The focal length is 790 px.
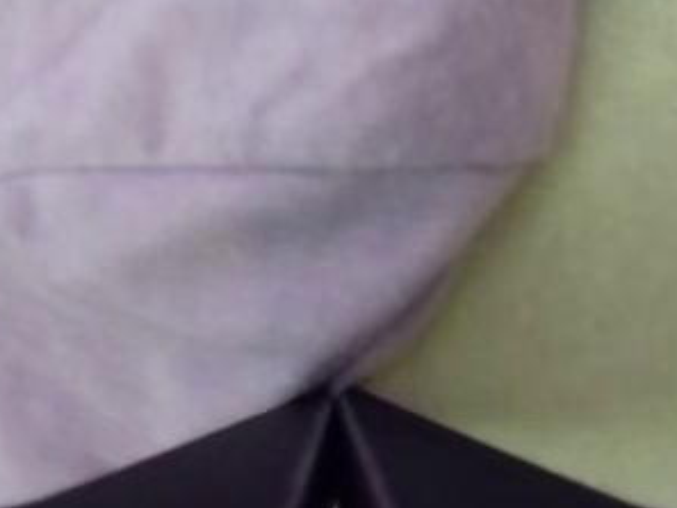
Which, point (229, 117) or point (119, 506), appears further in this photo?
point (229, 117)

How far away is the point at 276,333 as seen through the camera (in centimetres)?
11.4

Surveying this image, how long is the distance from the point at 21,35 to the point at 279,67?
49 mm

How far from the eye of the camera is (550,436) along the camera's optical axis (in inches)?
4.44

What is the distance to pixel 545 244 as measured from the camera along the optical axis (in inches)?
4.19

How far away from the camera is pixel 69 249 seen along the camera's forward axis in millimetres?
121

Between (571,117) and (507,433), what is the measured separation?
0.157 ft

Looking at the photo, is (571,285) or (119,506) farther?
(571,285)

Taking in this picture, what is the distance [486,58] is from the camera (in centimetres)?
9.5

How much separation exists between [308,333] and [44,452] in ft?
0.191

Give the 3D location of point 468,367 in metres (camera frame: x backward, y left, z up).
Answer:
(-0.114, -0.019, -0.017)

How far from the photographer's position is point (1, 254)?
0.125 meters

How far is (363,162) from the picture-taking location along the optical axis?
103 millimetres

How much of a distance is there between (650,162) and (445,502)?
61mm

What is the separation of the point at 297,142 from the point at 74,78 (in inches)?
1.47

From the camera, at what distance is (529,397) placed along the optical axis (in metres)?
0.112

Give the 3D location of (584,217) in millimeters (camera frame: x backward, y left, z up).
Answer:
(-104, -34, 5)

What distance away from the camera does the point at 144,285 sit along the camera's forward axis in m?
0.119

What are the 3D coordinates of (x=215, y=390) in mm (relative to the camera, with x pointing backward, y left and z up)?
(-119, 19, -21)

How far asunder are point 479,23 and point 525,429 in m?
0.060
